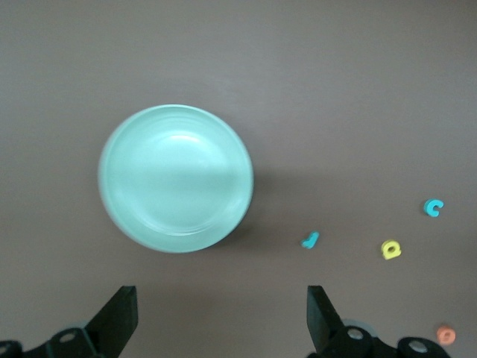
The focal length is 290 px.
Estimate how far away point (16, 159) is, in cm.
39.2
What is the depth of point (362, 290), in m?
0.44
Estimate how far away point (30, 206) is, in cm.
40.3
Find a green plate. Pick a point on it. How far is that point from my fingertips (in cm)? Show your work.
Where the fingertips would meet: at (222, 291), depth ≈ 16.4 cm
Green plate: at (176, 173), depth ≈ 39.6 cm
Ahead = object depth − fingertip depth = 39.6 − 16.4 = 23.2 cm
Right of the fingertips ≈ -7.8 cm
Down from the fingertips ≈ -7.4 cm
Straight-line distance = √(ahead² + right² + down²) = √(23.2² + (-7.8)² + (-7.4)²) = 25.6 cm
